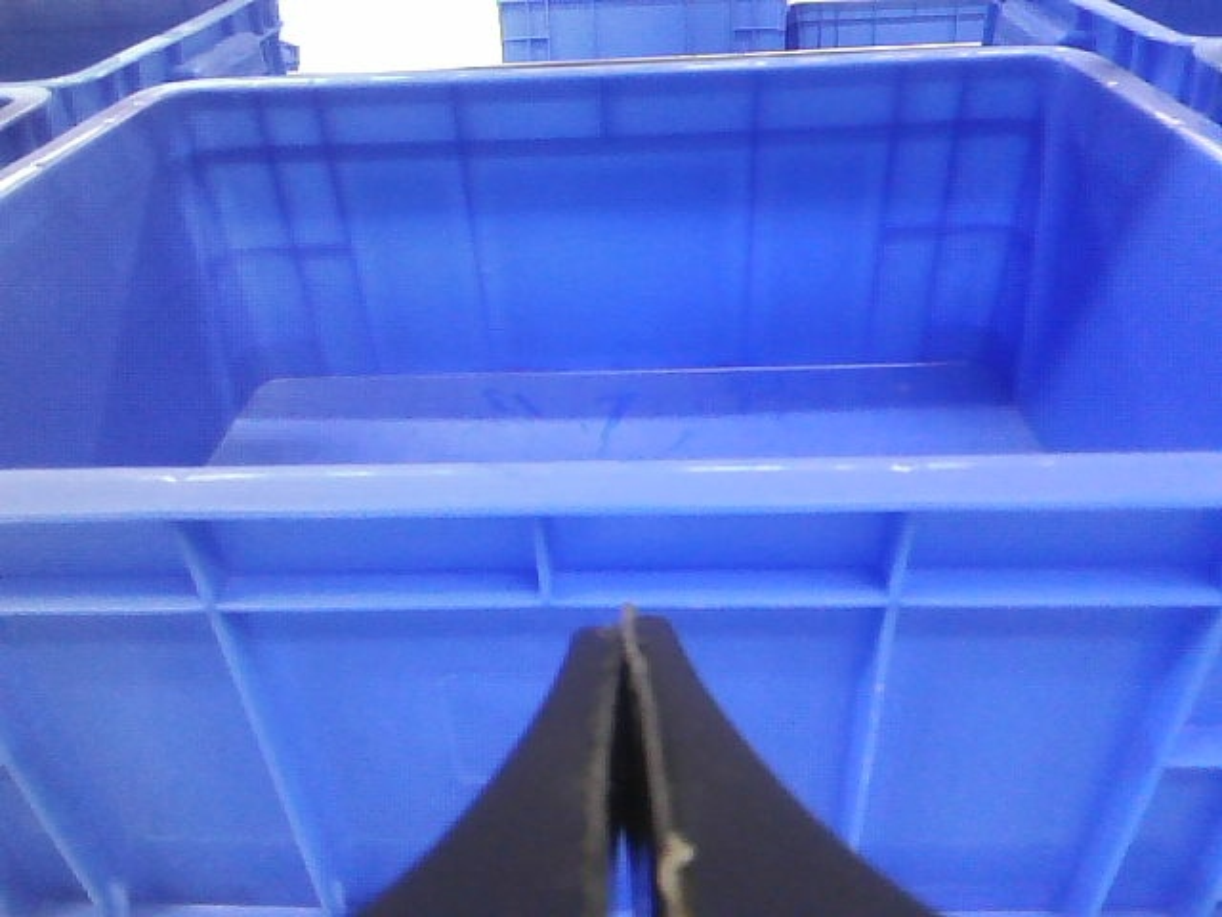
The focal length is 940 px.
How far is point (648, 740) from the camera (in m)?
0.09
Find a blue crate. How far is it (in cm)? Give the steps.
Position in the image: (575, 33)
Opposite edges: (503, 31), (783, 31)
Span in the image = 783 − 503 = 280 px
Real span ≈ 41.8 cm
Depth = focal length × real span / span in the image = 940 × 41.8 / 280 = 140.3 cm
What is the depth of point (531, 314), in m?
0.50
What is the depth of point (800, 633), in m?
0.20
